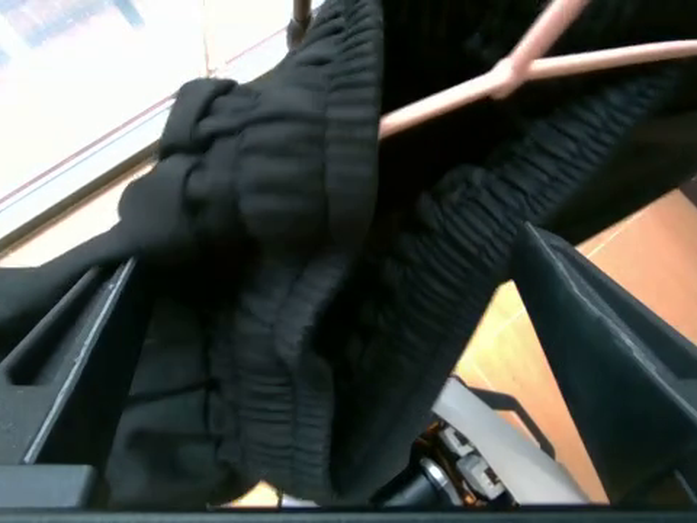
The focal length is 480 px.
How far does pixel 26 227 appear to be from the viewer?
119.5 centimetres

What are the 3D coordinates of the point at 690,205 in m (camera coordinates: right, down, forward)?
(0.963, -0.158, 1.420)

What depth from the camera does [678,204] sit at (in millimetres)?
1415

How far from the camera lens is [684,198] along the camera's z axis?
1.43 m

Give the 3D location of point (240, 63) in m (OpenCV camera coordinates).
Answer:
(-0.308, -0.564, 1.314)

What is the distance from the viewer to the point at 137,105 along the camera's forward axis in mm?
1251

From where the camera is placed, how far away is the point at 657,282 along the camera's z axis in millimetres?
1341

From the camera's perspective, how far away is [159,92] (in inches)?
50.08

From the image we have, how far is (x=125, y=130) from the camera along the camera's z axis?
1.26 meters

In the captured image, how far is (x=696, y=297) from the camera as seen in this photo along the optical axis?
1342mm

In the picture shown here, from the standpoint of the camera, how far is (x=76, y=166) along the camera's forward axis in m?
1.23

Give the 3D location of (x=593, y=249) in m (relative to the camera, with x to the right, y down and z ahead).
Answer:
(0.660, -0.034, 1.342)

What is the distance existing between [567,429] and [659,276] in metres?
0.51
